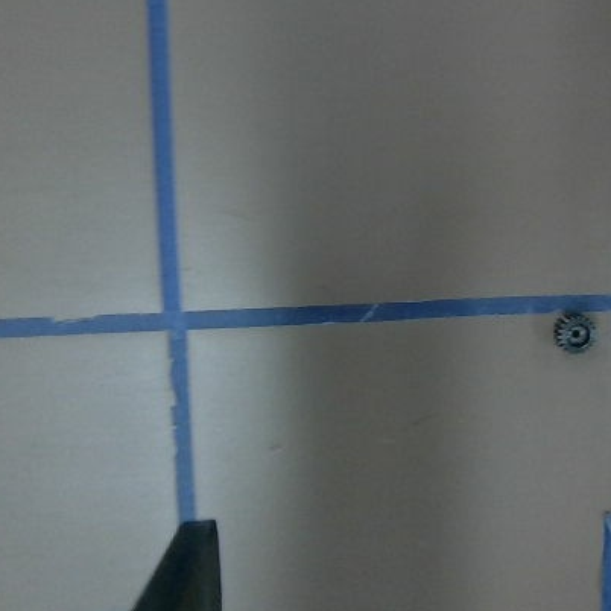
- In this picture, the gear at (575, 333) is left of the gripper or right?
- right
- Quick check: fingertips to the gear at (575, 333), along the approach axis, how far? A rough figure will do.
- 23 cm
